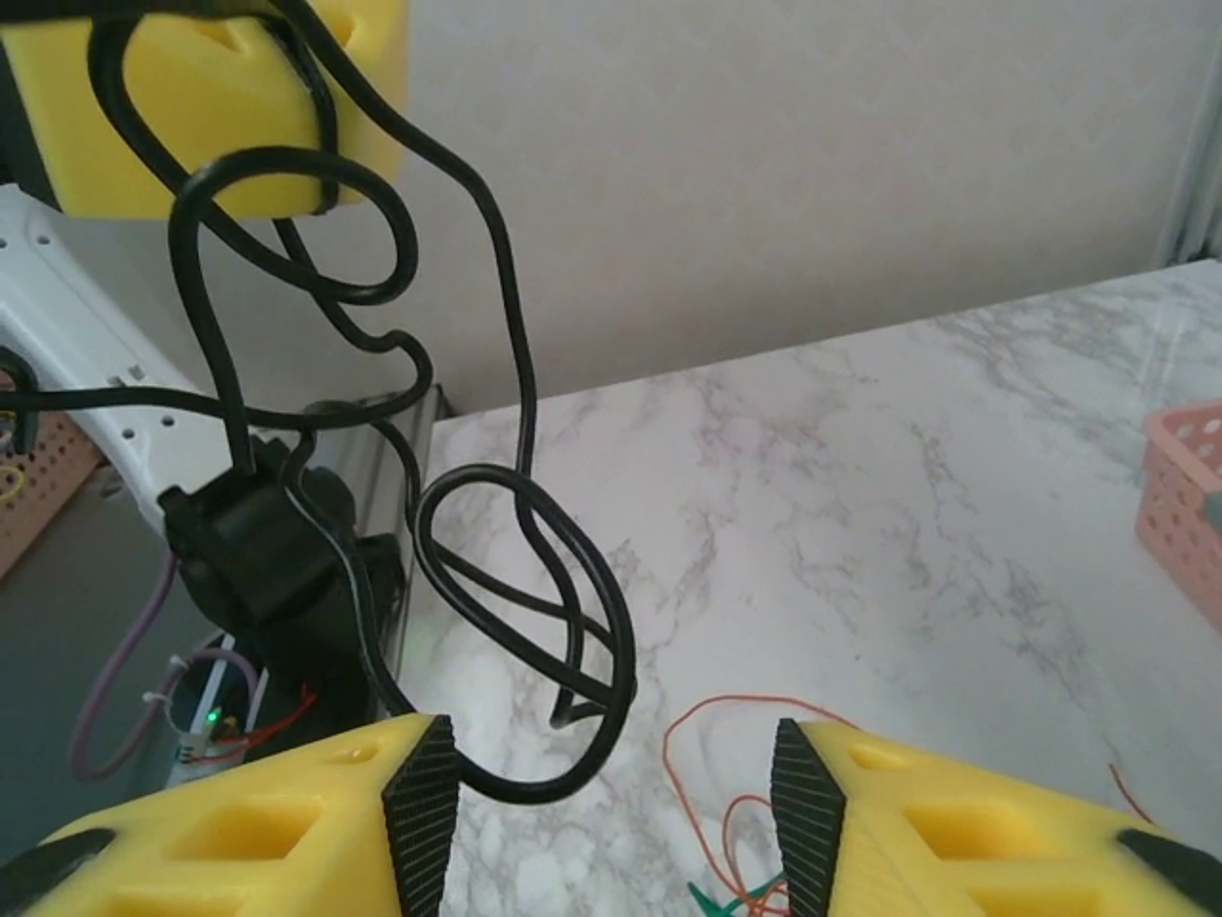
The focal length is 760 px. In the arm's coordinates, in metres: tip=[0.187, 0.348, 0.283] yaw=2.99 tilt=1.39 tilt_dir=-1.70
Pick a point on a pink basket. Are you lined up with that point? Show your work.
Pink basket: pixel (1177, 533)
Going straight down, the gripper lands: below the picture
Gap right in the picture: about 0.264 m
Gap up in the picture: about 0.242 m
Picture right, in the arm's axes = (cos(yaw), sin(yaw)) = (cos(2.99), sin(2.99)) = (-0.989, 0.151)
Picture up, in the arm's axes = (-sin(yaw), cos(yaw)) = (-0.151, -0.989)
Move = gap right * picture right + gap up * picture up = 0.264 * (-0.989, 0.151) + 0.242 * (-0.151, -0.989) = (-0.298, -0.199) m
New position = tip + move = (0.187, 0.348) + (-0.298, -0.199) = (-0.111, 0.149) m
Length of the move = sqrt((-0.298)^2 + (-0.199)^2) = 0.358 m
Lined up (within 0.02 m)? 0.358 >= 0.02, so no
